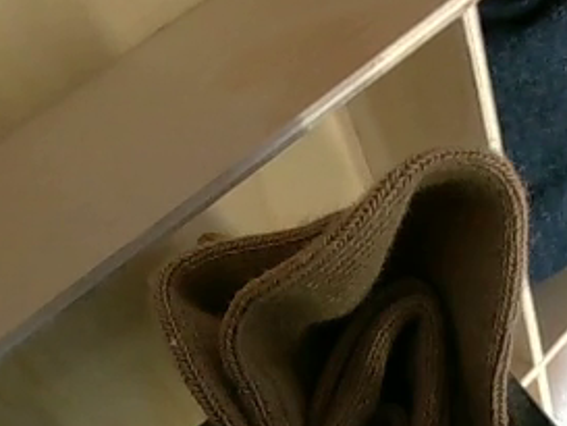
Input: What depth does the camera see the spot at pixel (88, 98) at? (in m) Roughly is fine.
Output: About 0.15 metres.
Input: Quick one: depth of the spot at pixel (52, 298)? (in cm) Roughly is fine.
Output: About 11 centimetres.
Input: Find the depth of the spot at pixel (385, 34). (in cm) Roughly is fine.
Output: About 13 centimetres.
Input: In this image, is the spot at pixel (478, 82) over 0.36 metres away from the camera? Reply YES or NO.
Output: NO.
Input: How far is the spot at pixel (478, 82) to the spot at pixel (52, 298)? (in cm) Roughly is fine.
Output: About 8 centimetres.
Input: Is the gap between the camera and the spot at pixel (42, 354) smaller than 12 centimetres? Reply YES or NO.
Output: NO.
